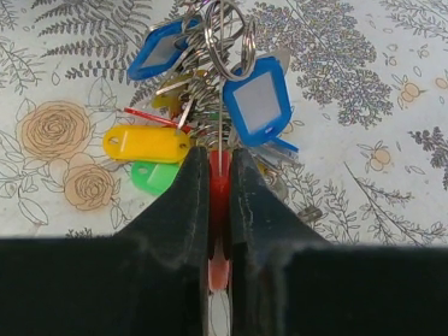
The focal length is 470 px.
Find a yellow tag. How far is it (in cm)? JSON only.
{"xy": [131, 141], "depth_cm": 25.1}
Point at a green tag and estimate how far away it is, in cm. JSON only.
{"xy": [153, 177], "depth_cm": 25.2}
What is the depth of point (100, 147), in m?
0.264
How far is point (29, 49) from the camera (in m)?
0.295
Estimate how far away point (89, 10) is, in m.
0.319
